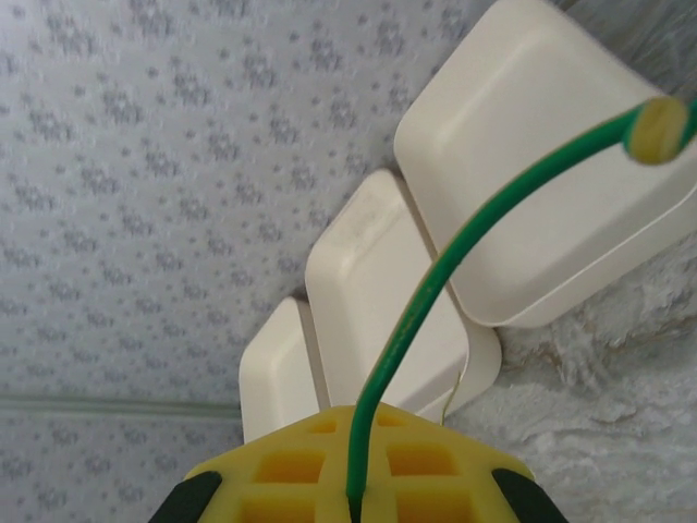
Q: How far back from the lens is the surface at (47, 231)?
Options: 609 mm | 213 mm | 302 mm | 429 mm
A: 609 mm
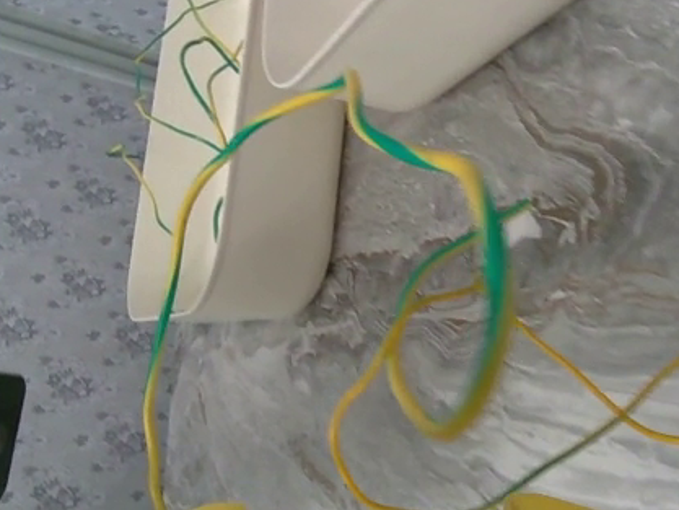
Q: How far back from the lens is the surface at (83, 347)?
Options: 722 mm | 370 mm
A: 722 mm
